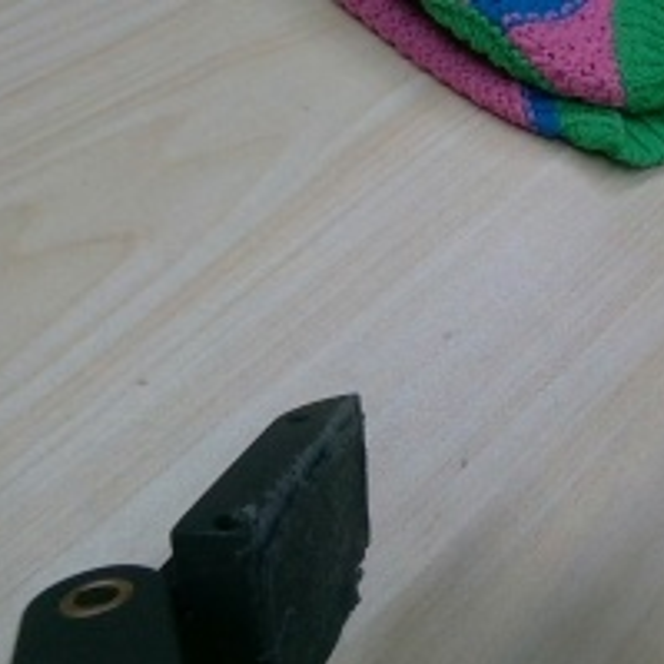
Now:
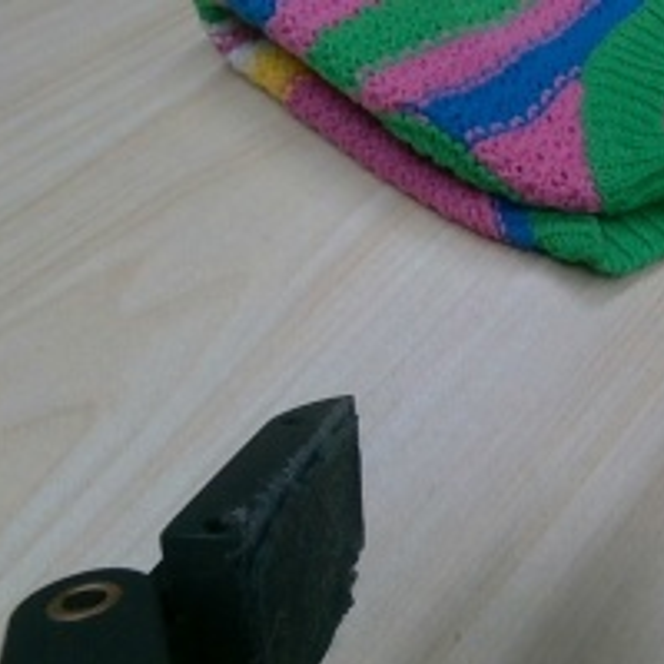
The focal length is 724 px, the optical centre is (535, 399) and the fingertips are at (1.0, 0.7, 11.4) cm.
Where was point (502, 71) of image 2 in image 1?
out of view
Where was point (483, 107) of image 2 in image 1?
out of view
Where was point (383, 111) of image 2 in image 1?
out of view
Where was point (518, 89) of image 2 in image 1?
out of view
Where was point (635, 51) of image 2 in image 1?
out of view
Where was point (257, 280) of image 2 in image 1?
[294, 143]
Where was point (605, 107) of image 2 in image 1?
[635, 13]
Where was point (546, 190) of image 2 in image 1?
[574, 79]
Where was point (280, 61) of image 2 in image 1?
out of view
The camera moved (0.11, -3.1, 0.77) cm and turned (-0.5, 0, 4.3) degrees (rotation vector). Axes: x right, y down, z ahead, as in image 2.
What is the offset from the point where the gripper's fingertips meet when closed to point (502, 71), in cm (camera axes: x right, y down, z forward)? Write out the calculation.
Match in image 1: out of view, so can't triangulate
Depth: about 17.4 cm
Right of the camera = (x - centre x) * depth / focal length = (502 - 535) * 17.4 / 724 = -0.8 cm
Down from the camera = (y - centre y) * depth / focal length = (71 - 399) * 17.4 / 724 = -7.9 cm
From the fingertips = (right, down, depth) - fingertips = (-0.8, -7.9, 17.4) - (1.0, 0.7, 11.4) = (-1.8, -8.6, 6.0) cm
Between the fingers? no
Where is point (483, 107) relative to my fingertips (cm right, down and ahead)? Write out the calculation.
Match in image 1: out of view, so can't triangulate
Depth: about 16.5 cm
Right of the camera = (x - centre x) * depth / focal length = (483 - 535) * 16.5 / 724 = -1.2 cm
Down from the camera = (y - centre y) * depth / focal length = (107 - 399) * 16.5 / 724 = -6.7 cm
From the fingertips = (right, down, depth) - fingertips = (-1.2, -6.7, 16.5) - (1.0, 0.7, 11.4) = (-2.2, -7.4, 5.1) cm
Between the fingers? no
